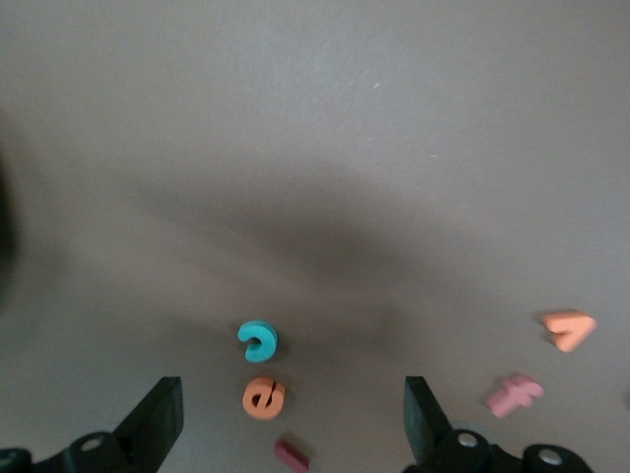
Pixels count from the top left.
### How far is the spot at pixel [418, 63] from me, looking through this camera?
20 centimetres.

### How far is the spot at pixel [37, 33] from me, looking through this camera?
20 centimetres.

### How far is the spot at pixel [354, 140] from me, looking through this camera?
21 centimetres.

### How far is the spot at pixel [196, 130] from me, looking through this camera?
21 centimetres.

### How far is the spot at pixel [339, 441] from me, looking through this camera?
26 centimetres.

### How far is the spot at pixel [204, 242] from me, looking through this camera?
22 centimetres.

